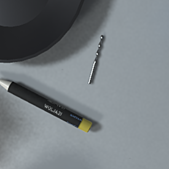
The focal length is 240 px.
Q1. Find the depth of the marker at (45,104). Give it in inches.
A1. 10.2in, roughly.

Q2. Find the distance between the point at (20,7) and the marker at (45,104). Give it in inches.
A2. That's roughly 4.1in.

Q3. What's the as-the-crow-flies distance from the point at (18,8) to the point at (145,78) in inches?
A3. It's about 6.0in.

Q4. So how far away from us is the point at (83,113) in this picture in inches?
A4. I'd say 10.6in.

Q5. How far back from the lens is the point at (112,13) in inches?
A5. About 10.0in from the camera.

Q6. Compute the depth of the point at (145,78) in camera coordinates. Give it in inches.
A6. Maybe 10.2in.

Q7. what depth is the point at (18,8) at
Give it in inches.
A7. Estimated at 10.0in.

Q8. How far back from the lens is the point at (20,7) in inches?
A8. Around 10.0in.

